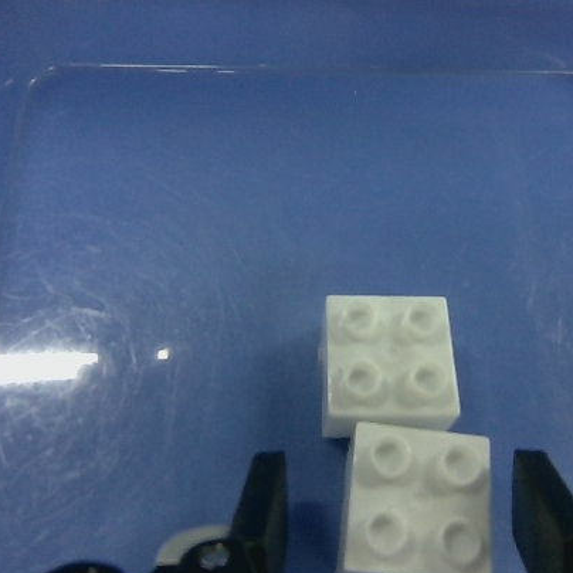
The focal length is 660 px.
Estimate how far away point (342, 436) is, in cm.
16.4
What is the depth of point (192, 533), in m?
0.152
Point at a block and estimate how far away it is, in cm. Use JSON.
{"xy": [414, 515], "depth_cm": 14.7}
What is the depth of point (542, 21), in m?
0.238
